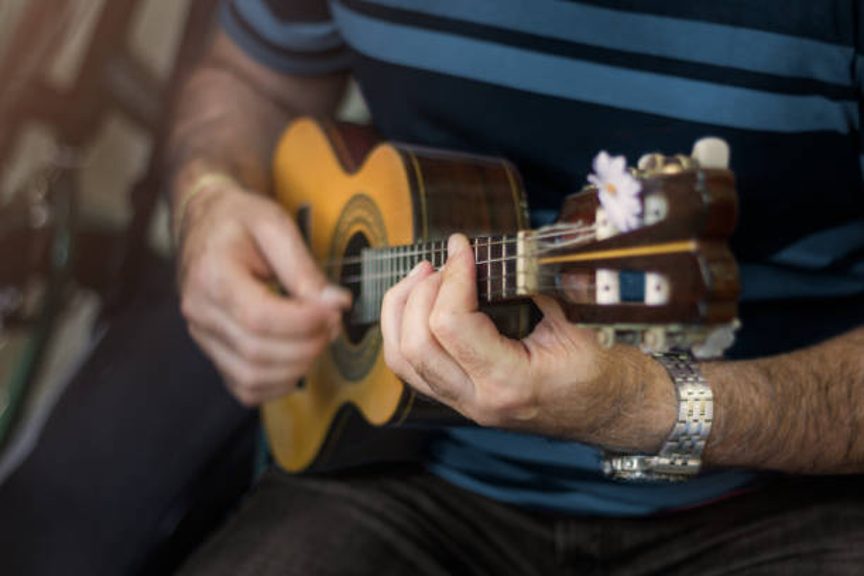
Input: I want to know how far the guitar headstock @ (647,252) is from the silver wristwatch @ (681,434). No need to be exact. Tell me briefly.
Output: Best guess: 18 cm.
Input: How far from the camera would you say the silver wristwatch @ (681,434) is? No need to be exact. Tell me briefly.
Output: Around 66 cm.
